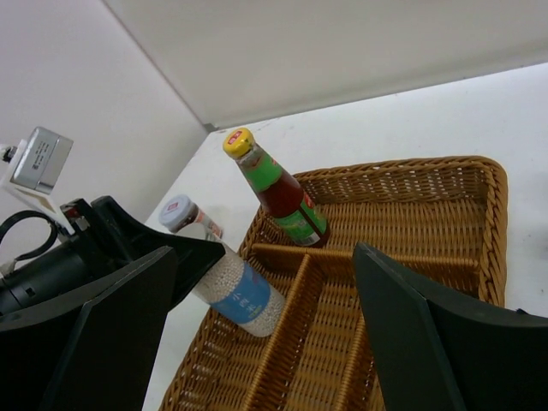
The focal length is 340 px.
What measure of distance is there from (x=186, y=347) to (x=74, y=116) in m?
0.561

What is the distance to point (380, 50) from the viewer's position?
569 millimetres

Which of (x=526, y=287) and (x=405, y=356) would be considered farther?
(x=526, y=287)

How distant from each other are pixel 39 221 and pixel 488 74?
84.3 cm

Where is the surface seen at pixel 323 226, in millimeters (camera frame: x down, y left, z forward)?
(23, -61, 432)

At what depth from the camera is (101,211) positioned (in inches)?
9.12

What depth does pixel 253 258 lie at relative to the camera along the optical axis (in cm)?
44.3

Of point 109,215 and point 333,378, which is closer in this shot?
point 109,215

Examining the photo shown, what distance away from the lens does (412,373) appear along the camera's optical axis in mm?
87

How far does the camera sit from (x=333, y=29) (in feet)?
1.888

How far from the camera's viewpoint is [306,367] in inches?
13.77

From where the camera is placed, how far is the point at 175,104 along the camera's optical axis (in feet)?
3.014

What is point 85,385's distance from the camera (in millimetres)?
78

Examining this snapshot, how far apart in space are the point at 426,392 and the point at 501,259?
0.236 m

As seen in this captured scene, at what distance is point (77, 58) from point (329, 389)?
800mm

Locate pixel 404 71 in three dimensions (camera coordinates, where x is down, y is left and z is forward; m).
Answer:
(-0.239, -0.225, 0.583)

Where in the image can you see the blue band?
(238, 293)
